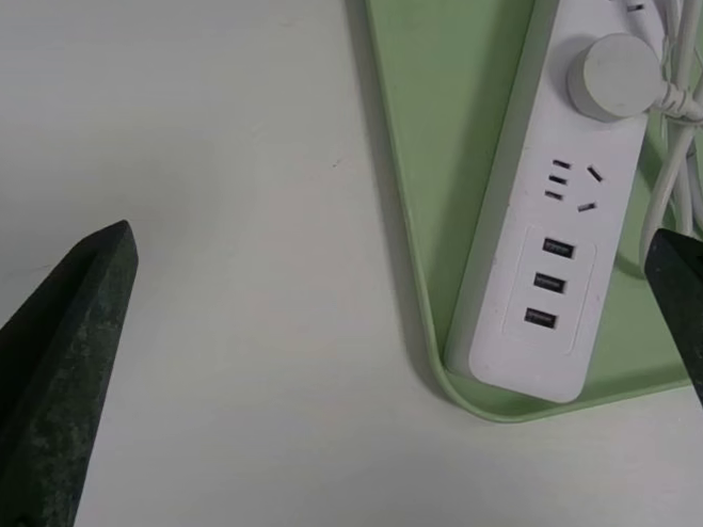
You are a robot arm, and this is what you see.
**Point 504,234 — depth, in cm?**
26.4 centimeters

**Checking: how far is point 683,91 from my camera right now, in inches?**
10.4 inches

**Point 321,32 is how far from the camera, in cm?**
29.1 centimeters

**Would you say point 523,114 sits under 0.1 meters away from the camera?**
no

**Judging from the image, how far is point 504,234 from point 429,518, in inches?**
4.8 inches

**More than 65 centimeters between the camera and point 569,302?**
no

